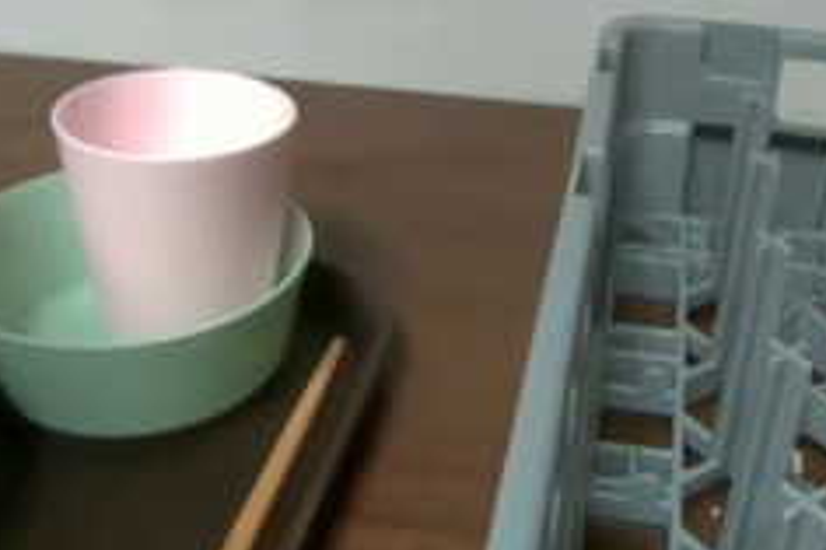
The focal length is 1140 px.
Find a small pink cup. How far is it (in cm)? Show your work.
Location: (176, 275)
Endpoints: (80, 221), (287, 169)
Span in the image = sqrt((287 - 80)**2 + (221 - 169)**2) = 213 px
True span ~ 6.4 cm
Depth = focal length * true span / span in the image = 1140 * 6.4 / 213 = 34.3 cm
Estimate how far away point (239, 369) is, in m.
0.36
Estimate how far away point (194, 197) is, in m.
0.34
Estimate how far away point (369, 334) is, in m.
0.42
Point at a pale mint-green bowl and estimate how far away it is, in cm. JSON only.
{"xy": [99, 387], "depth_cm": 33.6}
